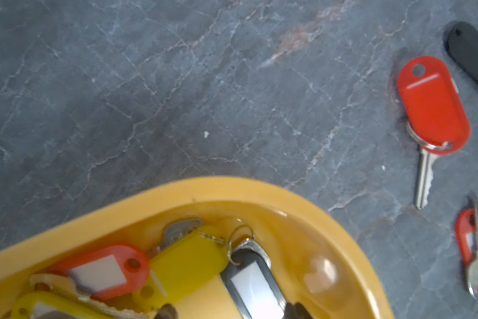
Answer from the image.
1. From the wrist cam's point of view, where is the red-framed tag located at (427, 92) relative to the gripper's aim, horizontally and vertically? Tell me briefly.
You'd go 4.0 inches right and 2.2 inches up.
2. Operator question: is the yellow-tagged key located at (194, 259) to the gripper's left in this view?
yes
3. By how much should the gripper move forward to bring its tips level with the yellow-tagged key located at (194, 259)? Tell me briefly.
Roughly 1.2 inches ahead of the tips.
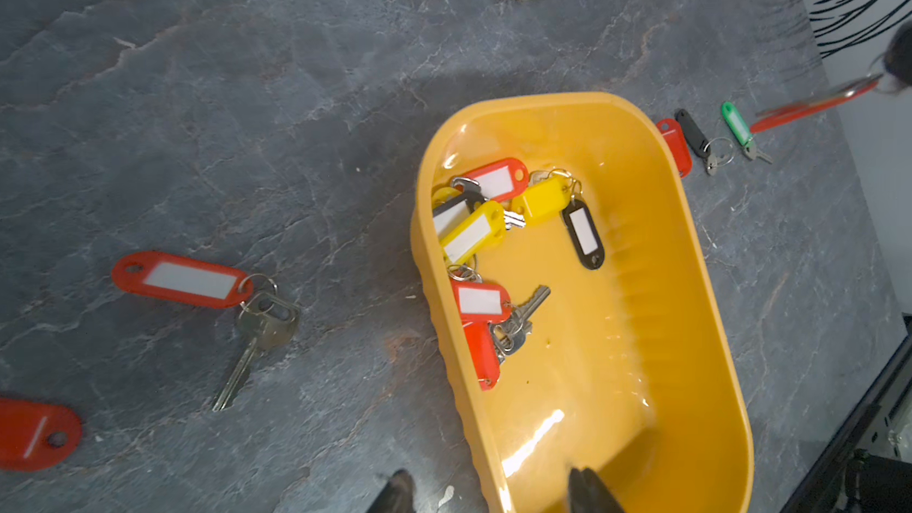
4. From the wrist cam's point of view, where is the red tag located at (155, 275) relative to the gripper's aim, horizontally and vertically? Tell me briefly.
You'd go 5.6 inches left and 0.8 inches up.
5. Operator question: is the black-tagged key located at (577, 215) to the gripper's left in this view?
no
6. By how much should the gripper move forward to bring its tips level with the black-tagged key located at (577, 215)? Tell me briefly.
Roughly 7.3 inches ahead of the tips.
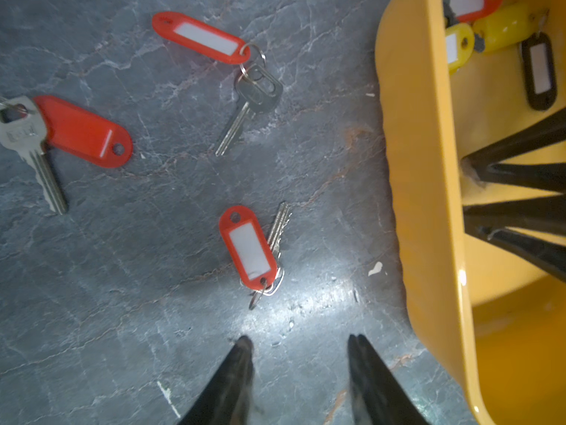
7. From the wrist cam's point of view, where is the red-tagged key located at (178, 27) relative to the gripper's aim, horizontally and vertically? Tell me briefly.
You'd go 2.4 inches left and 4.2 inches up.
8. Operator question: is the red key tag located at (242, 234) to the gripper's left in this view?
yes
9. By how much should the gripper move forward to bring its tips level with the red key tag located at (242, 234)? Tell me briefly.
Roughly 2.3 inches ahead of the tips.
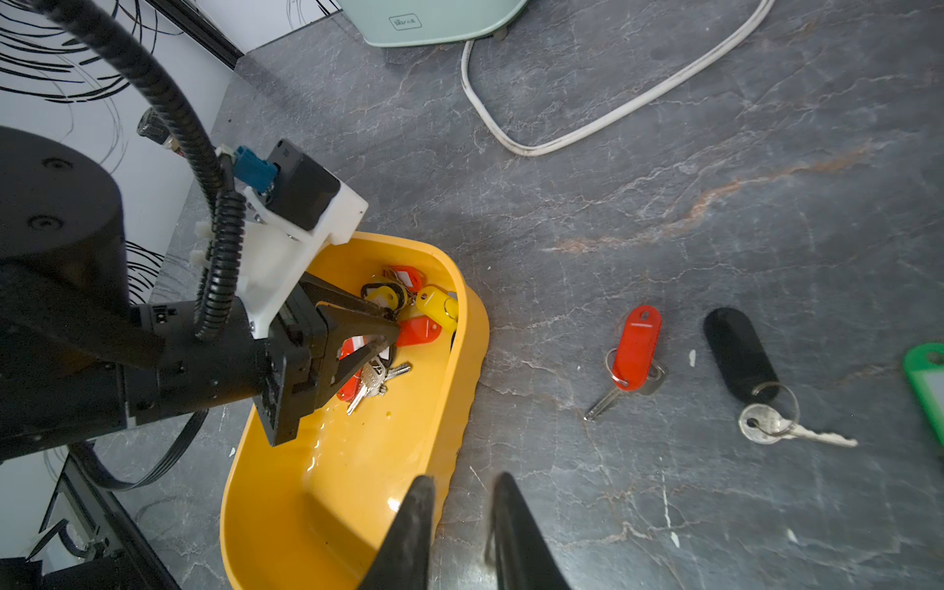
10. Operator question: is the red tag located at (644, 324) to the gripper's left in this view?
no
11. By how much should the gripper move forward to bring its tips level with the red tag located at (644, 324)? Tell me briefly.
Roughly 4.1 inches ahead of the tips.
